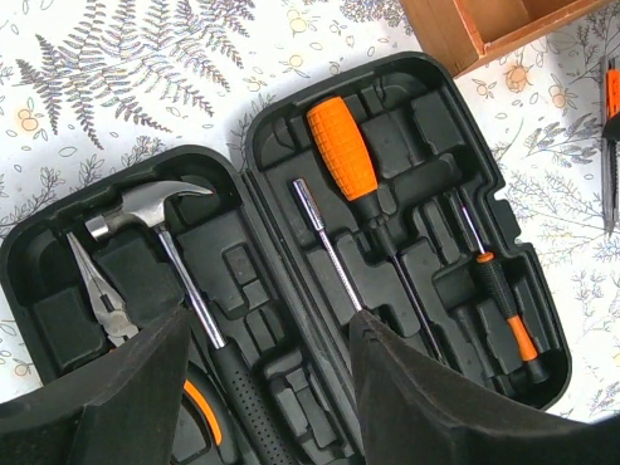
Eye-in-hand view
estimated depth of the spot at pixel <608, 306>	14.9 in
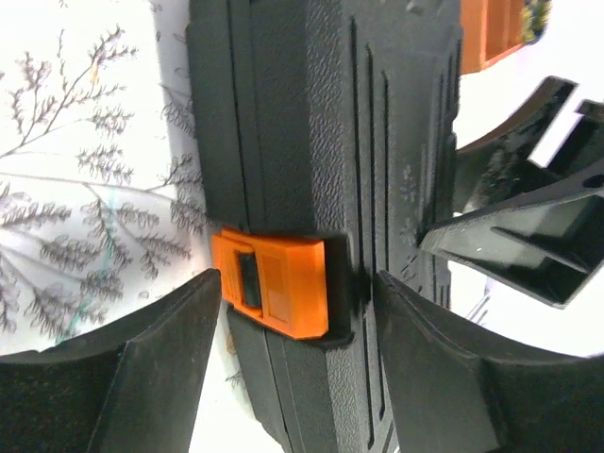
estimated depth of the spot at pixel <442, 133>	7.3 in
